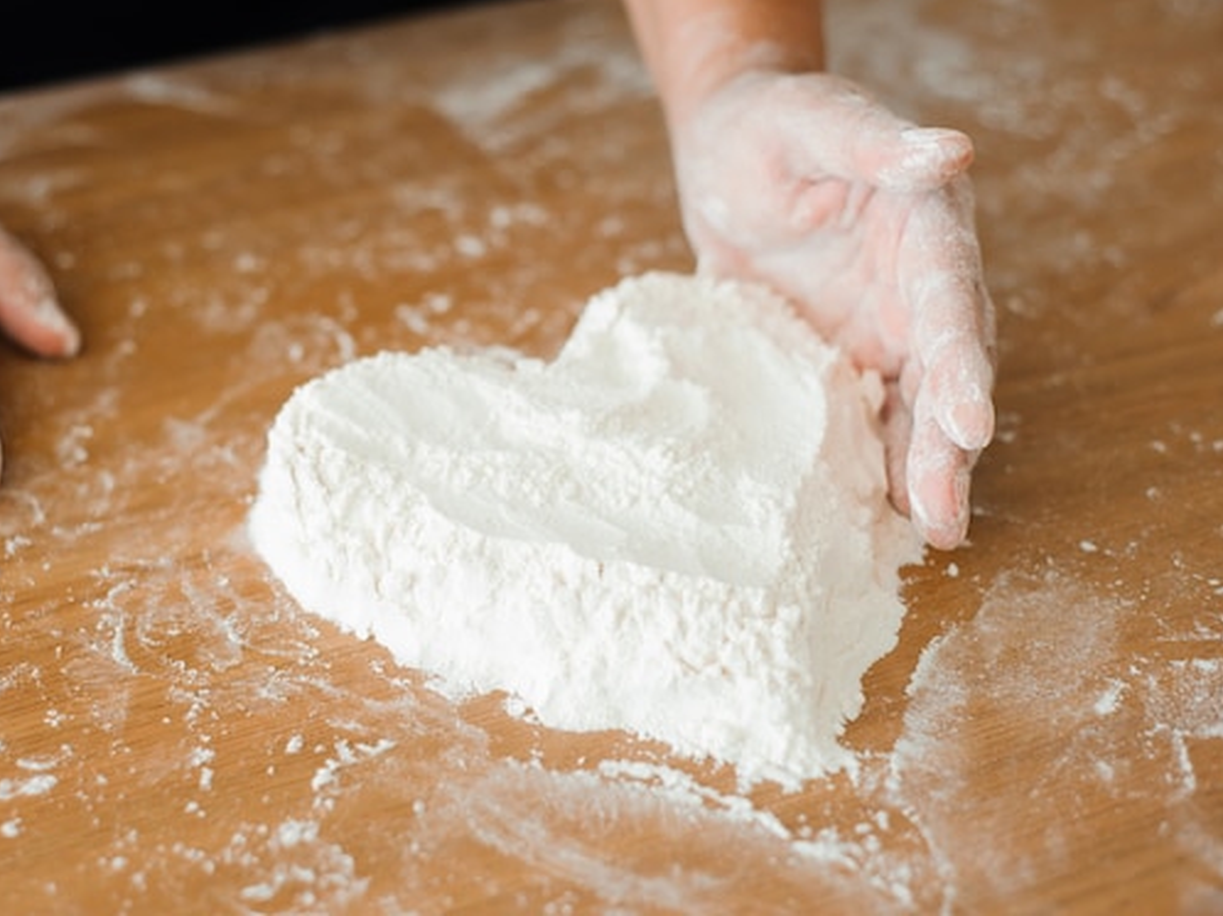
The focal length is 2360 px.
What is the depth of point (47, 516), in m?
0.806
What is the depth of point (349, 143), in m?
1.019
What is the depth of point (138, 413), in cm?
85.4
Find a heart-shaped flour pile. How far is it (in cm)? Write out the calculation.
Pixel: (610, 524)
Opposite edges: (261, 475), (914, 558)
Size in the image = √((914 − 261)² + (558 − 475)²) = 658 px
True size ≈ 21.0 cm
Distance = focal length × true size ÷ size in the image = 2360 × 21.0 ÷ 658 = 75.3 cm
